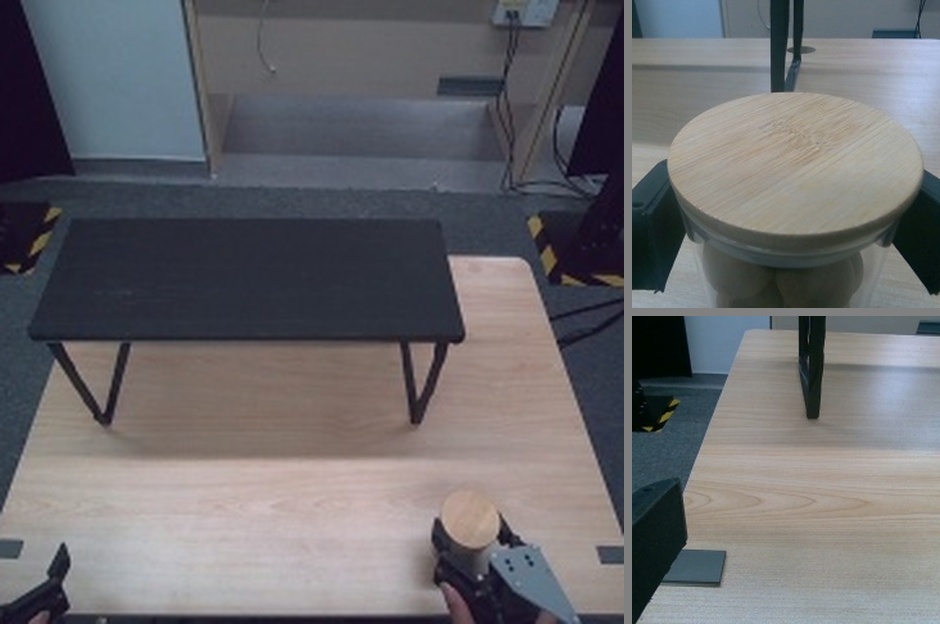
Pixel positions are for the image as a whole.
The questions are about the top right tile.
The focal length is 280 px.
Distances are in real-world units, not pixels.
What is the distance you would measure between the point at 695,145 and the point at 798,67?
368mm

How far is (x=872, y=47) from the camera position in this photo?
1.687 ft

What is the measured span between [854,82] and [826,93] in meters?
0.051

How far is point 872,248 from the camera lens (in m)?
0.062

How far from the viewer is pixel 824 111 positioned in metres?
0.088

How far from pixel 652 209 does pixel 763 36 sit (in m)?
1.612

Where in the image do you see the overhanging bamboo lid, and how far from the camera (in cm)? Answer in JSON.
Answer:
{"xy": [795, 164], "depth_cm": 6.7}

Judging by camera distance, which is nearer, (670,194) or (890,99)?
(670,194)

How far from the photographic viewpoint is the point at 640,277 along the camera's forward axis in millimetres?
69

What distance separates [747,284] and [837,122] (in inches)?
1.95

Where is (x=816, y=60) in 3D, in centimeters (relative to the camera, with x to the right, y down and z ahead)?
(4.7, -14.8, 45.1)

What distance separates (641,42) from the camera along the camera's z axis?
582 mm

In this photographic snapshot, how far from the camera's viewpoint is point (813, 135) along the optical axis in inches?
3.04

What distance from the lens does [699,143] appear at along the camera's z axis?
7.3 cm

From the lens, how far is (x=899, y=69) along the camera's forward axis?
411mm

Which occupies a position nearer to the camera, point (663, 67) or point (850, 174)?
point (850, 174)

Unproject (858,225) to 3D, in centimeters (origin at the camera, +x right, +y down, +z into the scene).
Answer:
(1.3, 1.3, 5.3)

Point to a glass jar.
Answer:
(789, 275)

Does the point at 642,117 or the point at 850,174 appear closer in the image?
the point at 850,174
